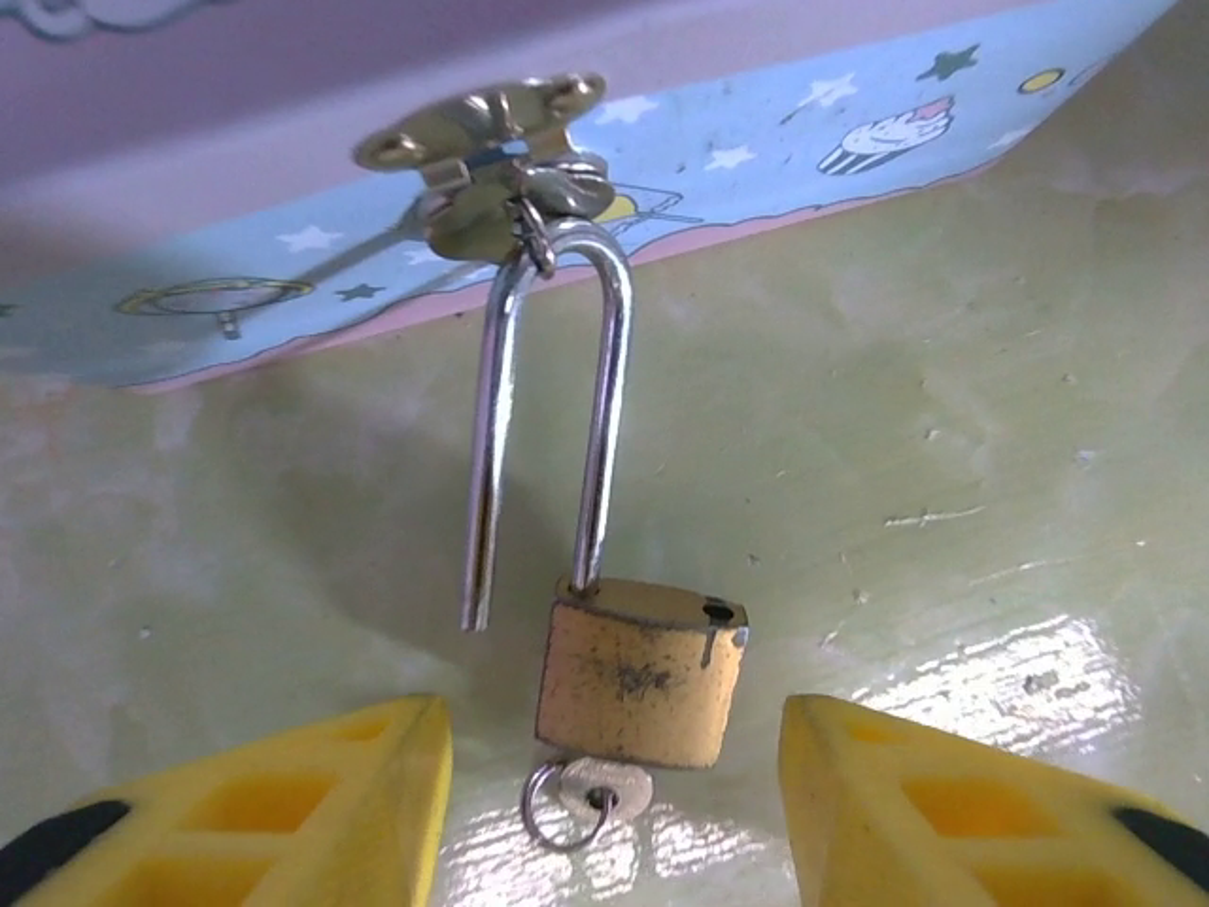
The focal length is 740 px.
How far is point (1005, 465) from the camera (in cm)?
12.5
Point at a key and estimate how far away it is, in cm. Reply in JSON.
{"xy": [601, 790], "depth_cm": 12.6}
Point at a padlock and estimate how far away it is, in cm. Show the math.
Pixel: (643, 671)
Edges: (545, 658), (733, 689)
Apparent size = √((733 − 545)² + (689 − 658)²) = 191 px
Actual size ≈ 2.9 cm
Distance from the camera = focal length × actual size ÷ apparent size = 740 × 2.9 ÷ 191 = 11.2 cm
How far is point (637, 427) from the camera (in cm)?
12.8
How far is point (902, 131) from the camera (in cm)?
9.7
